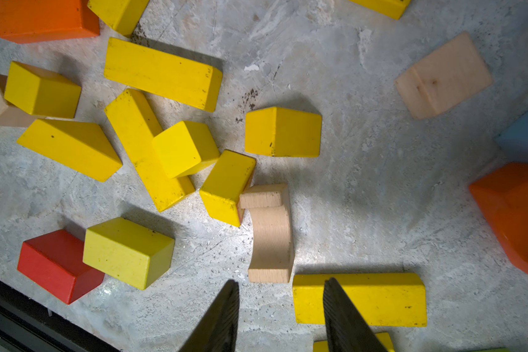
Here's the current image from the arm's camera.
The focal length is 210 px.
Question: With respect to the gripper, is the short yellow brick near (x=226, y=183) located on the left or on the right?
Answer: left

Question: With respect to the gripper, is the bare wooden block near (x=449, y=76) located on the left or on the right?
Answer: right

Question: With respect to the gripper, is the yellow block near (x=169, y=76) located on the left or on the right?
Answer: left

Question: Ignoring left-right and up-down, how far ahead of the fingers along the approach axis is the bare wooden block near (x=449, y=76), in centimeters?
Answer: approximately 6.0 cm

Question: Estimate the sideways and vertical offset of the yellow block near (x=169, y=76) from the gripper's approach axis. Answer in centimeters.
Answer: left: 7.9 cm; up: 7.8 cm

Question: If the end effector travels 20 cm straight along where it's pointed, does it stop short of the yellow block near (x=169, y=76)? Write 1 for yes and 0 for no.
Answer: 0

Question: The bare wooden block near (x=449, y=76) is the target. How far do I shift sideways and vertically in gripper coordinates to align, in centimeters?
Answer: right: 9.3 cm; up: 8.1 cm

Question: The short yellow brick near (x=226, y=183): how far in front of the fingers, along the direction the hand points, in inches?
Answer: approximately 2.7 in

